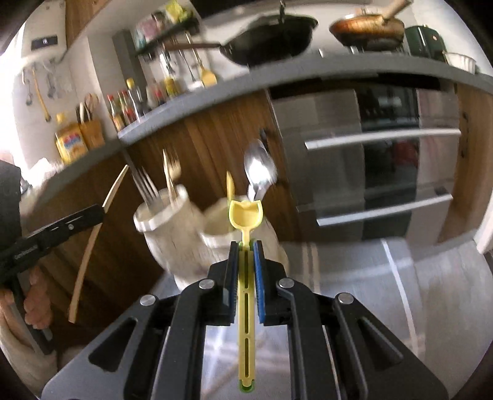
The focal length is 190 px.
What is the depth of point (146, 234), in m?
0.211
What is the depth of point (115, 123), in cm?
67.3
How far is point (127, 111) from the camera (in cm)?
71.2
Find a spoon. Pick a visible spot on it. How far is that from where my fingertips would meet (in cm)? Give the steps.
Where the fingertips would meet: at (245, 254), depth ≈ 12.9 cm
Spoon: at (261, 170), depth ≈ 21.2 cm
Forward = object depth - fingertip depth = 21.2 - 12.9 = 8.3 cm
Right of the fingertips ≈ 1.8 cm
Down from the fingertips ≈ -7.3 cm
Total distance = √(forward² + right² + down²) = √(8.3² + 1.8² + (-7.3)²) = 11.2 cm
